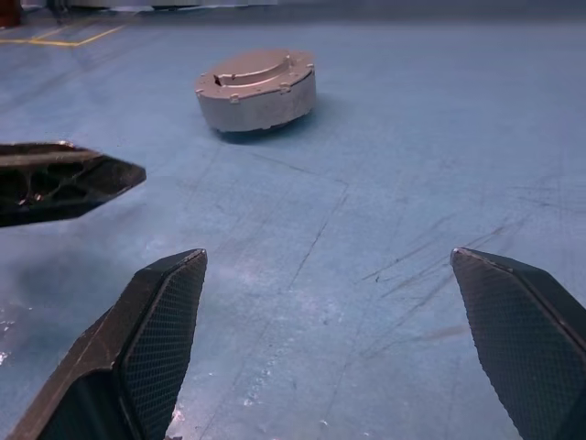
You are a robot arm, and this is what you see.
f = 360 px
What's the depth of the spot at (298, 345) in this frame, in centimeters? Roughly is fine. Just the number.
15

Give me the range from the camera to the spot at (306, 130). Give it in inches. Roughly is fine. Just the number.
11

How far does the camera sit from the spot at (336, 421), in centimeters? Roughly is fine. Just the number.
13

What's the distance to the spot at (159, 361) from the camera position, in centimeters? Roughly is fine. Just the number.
7

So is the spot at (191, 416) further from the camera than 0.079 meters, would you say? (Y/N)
Y

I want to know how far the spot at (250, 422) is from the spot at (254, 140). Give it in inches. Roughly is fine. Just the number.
8

